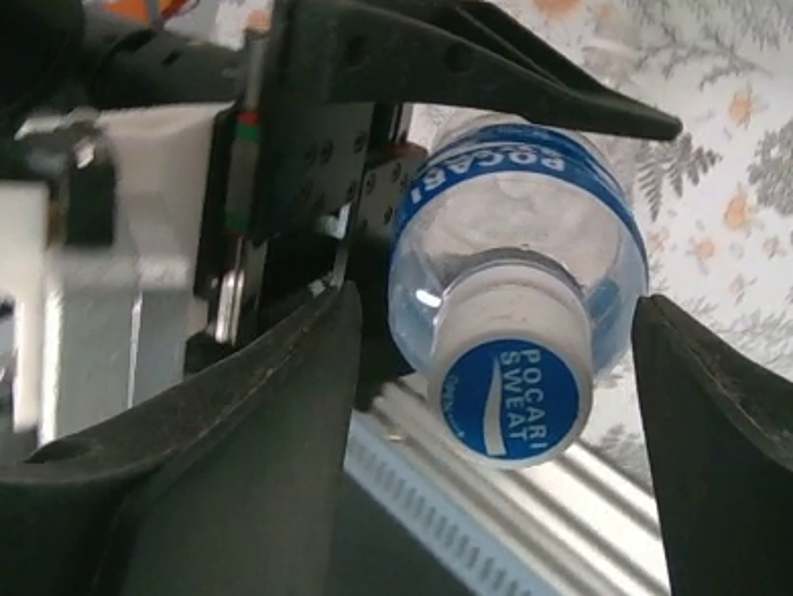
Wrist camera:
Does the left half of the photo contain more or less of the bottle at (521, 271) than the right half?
Less.
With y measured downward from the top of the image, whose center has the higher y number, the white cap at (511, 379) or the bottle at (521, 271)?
The white cap.
